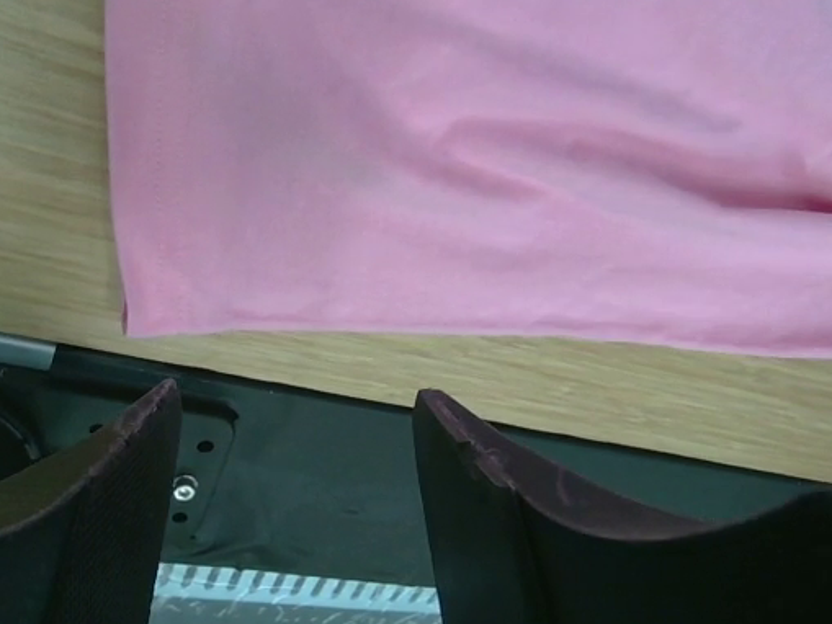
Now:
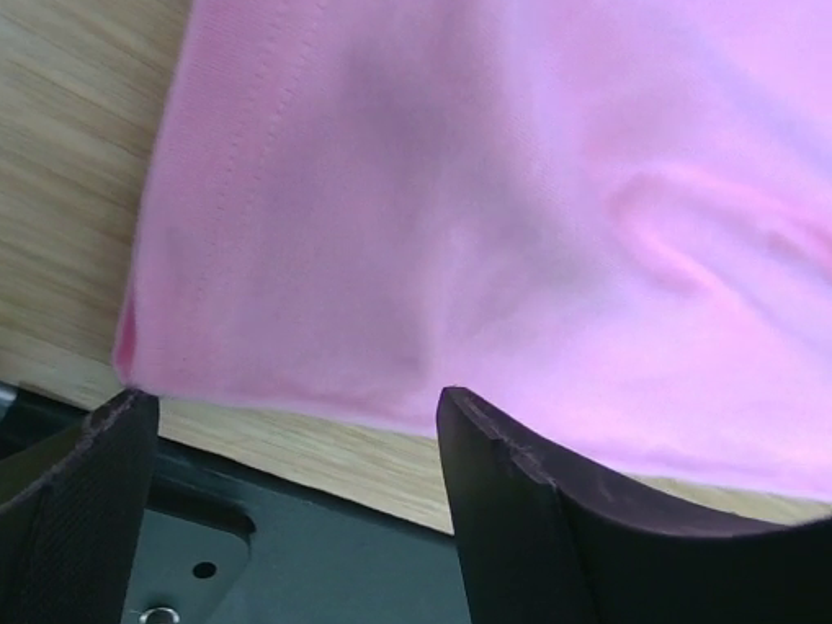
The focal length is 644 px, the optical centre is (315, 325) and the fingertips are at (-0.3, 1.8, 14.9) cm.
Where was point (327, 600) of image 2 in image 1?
[304, 461]
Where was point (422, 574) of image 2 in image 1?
[371, 434]
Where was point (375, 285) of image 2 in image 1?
[281, 236]
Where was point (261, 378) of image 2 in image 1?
[219, 312]
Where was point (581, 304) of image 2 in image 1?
[438, 220]
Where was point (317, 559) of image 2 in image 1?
[288, 432]
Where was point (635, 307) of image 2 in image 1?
[482, 215]
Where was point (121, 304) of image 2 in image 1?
[112, 280]
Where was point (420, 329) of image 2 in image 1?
[323, 259]
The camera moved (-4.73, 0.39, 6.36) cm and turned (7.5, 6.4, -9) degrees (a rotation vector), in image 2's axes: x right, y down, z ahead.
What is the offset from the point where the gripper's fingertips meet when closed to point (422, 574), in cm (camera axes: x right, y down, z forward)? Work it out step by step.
Match in image 1: (371, 434)
Lens distortion: small
With the camera's turn undone = (371, 434) rotated by (-7.5, -6.4, 9) degrees = (275, 525)
Parallax in x = 275 - 422 = -147 px
Pixels from centre = 275 - 315 = -40 px
Depth = (focal length · move right - pixels from centre · move ahead) / parallax = (644 · (-4.73) - (-40) · 6.36) / (-147) = (-3046.12 - (-254.4)) / (-147) = -2791.72 / (-147) = 19.0 cm
Right of the camera = (x - centre x) · depth / focal length = (422 - 315) · 19.0 / 644 = 3.2 cm
Down from the camera = (y - centre y) · depth / focal length = (574 - 325) · 19.0 / 644 = 7.3 cm
From the fingertips = (right, down, depth) - fingertips = (3.2, 7.3, 19.0) - (-0.3, 1.8, 14.9) = (3.5, 5.5, 4.1) cm
Would the fingertips close on that exact spot? no
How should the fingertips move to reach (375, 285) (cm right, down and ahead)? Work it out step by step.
Match in image 1: (281, 236)
Lens distortion: small
With the camera's turn undone = (281, 236) rotated by (-7.5, -6.4, 9) degrees = (217, 310)
Parallax in x = 217 - 375 = -158 px
Pixels from centre = 217 - 315 = -98 px
Depth = (focal length · move right - pixels from centre · move ahead) / parallax = (644 · (-4.73) - (-98) · 6.36) / (-158) = (-3046.12 - (-623.28)) / (-158) = -2422.84 / (-158) = 15.3 cm
Right of the camera = (x - centre x) · depth / focal length = (375 - 315) · 15.3 / 644 = 1.4 cm
Down from the camera = (y - centre y) · depth / focal length = (285 - 325) · 15.3 / 644 = -1.0 cm
From the fingertips = (right, down, depth) - fingertips = (1.4, -1.0, 15.3) - (-0.3, 1.8, 14.9) = (1.7, -2.8, 0.4) cm
Would the fingertips close on that exact spot? no
